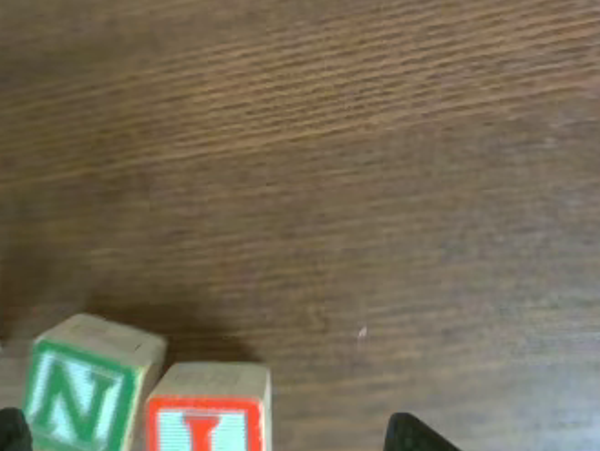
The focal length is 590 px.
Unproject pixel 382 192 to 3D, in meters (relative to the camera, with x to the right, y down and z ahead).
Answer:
(0.023, -0.009, 0.176)

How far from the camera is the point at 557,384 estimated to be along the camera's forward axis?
179mm

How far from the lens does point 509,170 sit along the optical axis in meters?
0.176

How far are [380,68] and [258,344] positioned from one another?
88mm

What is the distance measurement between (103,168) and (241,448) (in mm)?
90

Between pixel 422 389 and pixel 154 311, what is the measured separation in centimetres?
8.2

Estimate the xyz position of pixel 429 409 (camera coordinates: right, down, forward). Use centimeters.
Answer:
(3.6, 5.3, 18.0)

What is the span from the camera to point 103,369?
0.480ft

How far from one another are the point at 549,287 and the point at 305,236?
0.226 feet

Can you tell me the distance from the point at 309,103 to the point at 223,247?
49 mm

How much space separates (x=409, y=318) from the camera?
0.584 ft

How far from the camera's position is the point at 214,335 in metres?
0.178

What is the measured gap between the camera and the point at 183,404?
0.480ft

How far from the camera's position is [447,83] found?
0.573 feet

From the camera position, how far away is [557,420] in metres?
0.180

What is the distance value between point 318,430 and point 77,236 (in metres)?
0.094

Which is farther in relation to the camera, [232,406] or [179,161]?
[179,161]

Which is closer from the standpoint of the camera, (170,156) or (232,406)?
(232,406)

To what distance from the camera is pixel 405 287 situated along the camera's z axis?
177 mm

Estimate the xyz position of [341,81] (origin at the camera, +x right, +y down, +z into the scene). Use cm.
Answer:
(1.1, -4.1, 17.4)

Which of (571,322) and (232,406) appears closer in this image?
(232,406)
